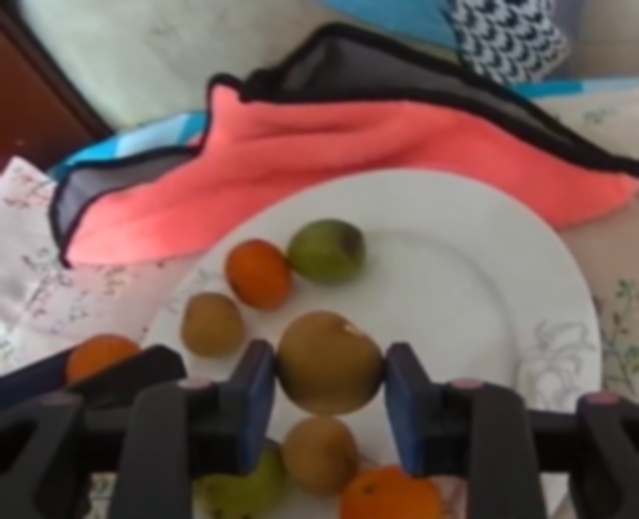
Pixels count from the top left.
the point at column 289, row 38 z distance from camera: 35.5 centimeters
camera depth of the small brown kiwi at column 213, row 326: 26.9 centimeters
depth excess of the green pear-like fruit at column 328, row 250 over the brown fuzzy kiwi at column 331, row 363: 12.8 centimeters
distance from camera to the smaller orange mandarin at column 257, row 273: 27.0 centimeters
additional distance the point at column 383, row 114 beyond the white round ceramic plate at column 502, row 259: 5.3 centimeters
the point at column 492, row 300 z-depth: 23.5 centimeters
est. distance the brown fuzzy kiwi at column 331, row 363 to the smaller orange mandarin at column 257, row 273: 14.1 centimeters
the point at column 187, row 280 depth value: 30.9 centimeters
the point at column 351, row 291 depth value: 27.1 centimeters
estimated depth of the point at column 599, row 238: 23.6 centimeters
